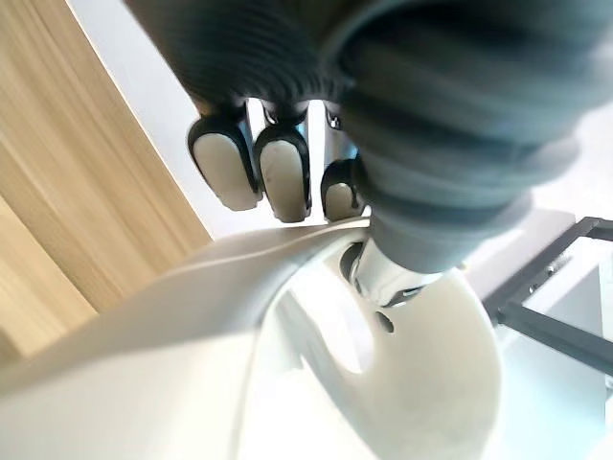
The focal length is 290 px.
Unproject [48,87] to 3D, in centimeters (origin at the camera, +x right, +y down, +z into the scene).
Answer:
(-12.5, -7.0, 13.5)

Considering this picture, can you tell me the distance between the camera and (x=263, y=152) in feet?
0.288

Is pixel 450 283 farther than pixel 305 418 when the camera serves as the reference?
No

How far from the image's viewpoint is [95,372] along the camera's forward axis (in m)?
0.101

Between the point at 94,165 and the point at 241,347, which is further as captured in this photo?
the point at 94,165

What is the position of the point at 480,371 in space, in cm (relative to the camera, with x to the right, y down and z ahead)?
(6.0, 4.9, 10.5)

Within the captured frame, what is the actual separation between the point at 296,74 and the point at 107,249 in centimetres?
14.6

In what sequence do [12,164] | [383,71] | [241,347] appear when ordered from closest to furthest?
[383,71] → [241,347] → [12,164]

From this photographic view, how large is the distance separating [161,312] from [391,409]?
3.95 inches

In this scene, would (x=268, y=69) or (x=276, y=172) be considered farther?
(x=276, y=172)

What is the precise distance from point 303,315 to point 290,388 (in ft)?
0.113

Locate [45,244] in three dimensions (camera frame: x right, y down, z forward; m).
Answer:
(-0.133, 0.004, 0.143)

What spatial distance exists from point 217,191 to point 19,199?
0.111 metres

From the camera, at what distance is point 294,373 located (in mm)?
140

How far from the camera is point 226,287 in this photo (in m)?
0.106

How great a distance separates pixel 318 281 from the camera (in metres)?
0.153

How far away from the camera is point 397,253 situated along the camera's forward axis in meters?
0.067

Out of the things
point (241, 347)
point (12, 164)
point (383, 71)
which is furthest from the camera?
point (12, 164)

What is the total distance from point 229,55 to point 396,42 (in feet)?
0.124

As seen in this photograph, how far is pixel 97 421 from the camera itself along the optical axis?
86 mm

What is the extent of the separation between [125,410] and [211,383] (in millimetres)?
27

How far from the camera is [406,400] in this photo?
0.115 meters

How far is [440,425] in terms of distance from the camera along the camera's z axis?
10.3 cm
